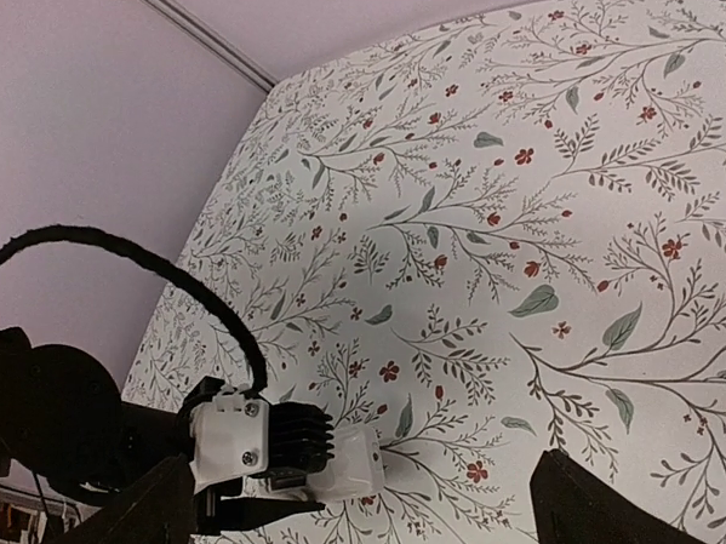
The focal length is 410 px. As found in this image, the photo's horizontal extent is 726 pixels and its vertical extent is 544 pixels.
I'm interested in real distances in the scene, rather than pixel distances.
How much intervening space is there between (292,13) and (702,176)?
2.096ft

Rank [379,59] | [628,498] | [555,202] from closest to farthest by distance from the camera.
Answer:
1. [628,498]
2. [555,202]
3. [379,59]

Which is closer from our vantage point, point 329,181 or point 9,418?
point 9,418

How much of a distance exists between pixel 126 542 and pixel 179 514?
24mm

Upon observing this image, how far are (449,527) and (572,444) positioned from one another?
0.306 feet

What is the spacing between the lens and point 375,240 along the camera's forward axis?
1.252ft

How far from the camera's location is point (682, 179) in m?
0.210

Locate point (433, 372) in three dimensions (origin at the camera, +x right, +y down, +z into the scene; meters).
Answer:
(0.050, 0.071, 0.283)

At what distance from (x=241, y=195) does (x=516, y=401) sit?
0.535 meters

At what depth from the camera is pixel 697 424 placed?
157 mm

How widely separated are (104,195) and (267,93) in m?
0.418

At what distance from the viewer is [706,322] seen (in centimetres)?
17.4

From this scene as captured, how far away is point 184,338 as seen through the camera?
568 mm

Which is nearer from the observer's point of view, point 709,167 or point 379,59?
point 709,167

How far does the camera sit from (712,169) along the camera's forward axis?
197 mm

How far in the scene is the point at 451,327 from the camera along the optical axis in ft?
0.951

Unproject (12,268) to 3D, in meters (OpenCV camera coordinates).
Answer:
(-0.622, -0.006, 0.553)

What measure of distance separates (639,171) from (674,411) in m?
0.159

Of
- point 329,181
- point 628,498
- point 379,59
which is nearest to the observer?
point 628,498

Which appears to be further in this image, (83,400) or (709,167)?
(709,167)

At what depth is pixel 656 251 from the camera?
20.9 cm

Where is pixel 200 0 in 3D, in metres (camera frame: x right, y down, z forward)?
(-0.303, -0.510, 0.620)

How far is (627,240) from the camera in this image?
226 mm
